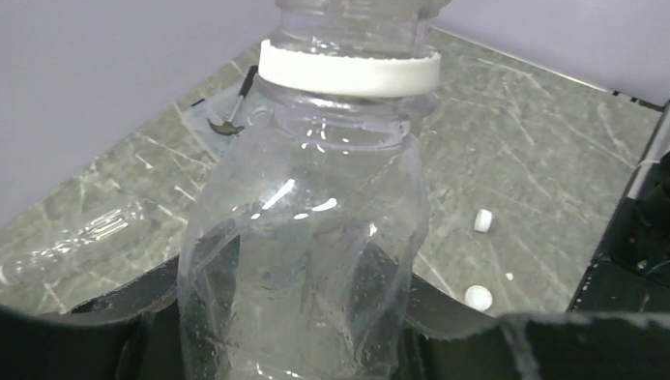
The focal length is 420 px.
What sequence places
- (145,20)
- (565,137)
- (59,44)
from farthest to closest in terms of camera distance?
(565,137)
(145,20)
(59,44)

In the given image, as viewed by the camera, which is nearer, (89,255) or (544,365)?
(544,365)

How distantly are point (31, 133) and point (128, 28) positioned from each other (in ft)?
0.706

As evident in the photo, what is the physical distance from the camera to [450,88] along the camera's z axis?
30.22 inches

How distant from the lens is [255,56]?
839 millimetres

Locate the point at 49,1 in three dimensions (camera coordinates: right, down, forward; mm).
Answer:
(-380, -251, 526)

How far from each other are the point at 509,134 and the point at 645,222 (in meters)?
0.222

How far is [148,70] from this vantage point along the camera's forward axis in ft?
2.283

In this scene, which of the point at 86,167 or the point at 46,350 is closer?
the point at 46,350

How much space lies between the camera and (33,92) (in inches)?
22.16

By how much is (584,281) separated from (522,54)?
1.663ft

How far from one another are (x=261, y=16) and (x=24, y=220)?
22.49 inches

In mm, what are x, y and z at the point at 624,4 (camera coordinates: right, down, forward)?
(473, -304, 699)

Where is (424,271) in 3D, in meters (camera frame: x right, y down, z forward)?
(0.117, 0.106, 0.557)

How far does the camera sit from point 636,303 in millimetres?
523

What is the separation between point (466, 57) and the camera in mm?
820

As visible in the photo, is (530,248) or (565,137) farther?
(565,137)

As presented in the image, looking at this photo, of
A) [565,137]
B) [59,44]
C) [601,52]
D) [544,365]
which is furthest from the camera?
[601,52]

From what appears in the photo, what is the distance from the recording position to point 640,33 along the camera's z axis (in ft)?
2.339

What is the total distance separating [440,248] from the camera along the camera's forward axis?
0.575 m

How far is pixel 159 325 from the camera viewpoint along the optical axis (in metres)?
0.070

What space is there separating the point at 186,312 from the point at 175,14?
724 mm

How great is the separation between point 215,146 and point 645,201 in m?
0.606
